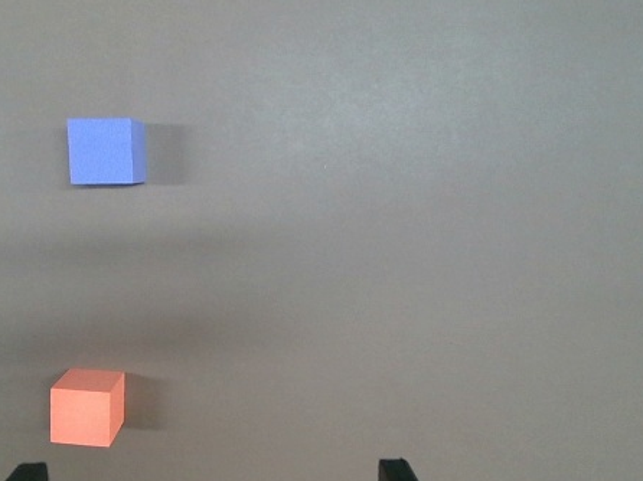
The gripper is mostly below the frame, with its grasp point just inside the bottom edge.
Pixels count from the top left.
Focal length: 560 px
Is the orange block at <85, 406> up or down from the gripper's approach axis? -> down
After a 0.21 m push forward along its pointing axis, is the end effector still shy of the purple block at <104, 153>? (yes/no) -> yes
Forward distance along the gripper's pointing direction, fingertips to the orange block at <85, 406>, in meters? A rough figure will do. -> 0.39
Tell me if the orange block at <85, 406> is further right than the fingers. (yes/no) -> no
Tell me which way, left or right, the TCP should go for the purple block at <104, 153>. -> left
